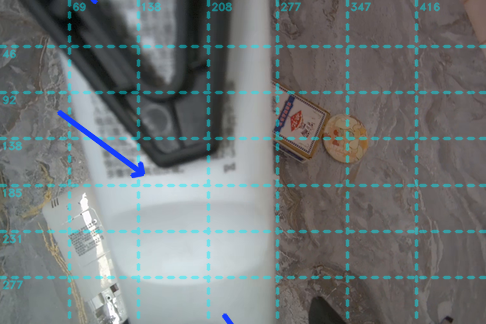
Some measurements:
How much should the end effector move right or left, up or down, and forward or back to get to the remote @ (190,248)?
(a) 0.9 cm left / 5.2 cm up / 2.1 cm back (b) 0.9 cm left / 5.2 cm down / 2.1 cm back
a
